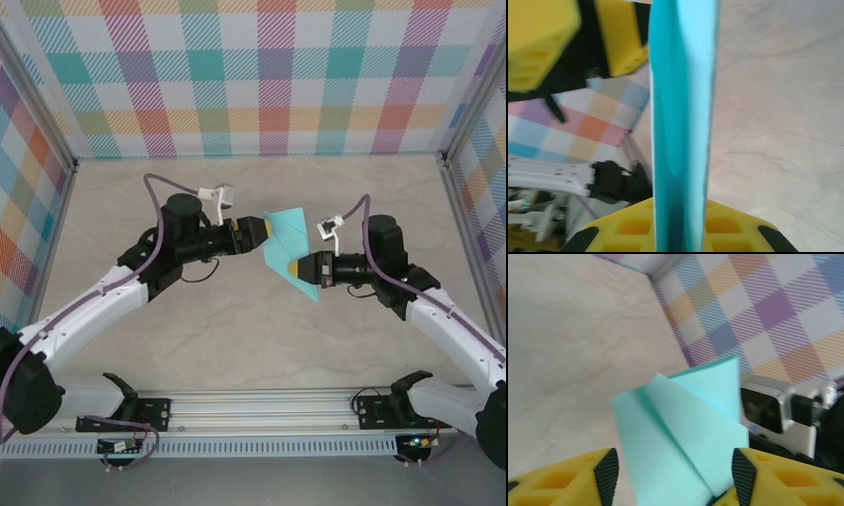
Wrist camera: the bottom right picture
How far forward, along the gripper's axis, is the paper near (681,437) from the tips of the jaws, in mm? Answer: around 35 mm
